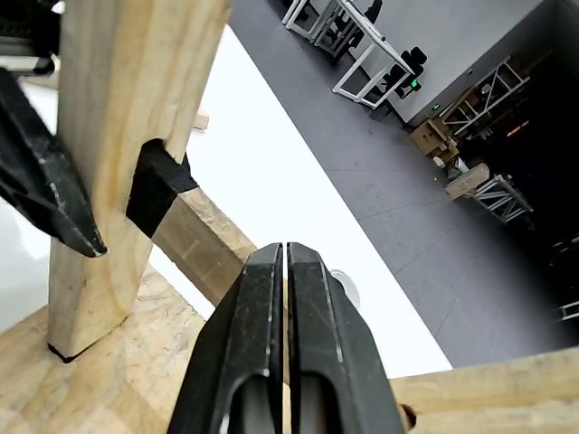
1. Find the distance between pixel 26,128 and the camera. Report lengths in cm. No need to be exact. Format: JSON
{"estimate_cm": 7}
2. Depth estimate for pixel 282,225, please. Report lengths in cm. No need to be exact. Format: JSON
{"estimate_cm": 30}
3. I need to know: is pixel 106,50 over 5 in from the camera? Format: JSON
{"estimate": false}
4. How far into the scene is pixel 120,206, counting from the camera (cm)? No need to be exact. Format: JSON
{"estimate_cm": 10}
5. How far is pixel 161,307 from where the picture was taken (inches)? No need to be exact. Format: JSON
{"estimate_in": 7}
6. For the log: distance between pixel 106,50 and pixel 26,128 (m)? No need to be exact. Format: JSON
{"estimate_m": 0.03}
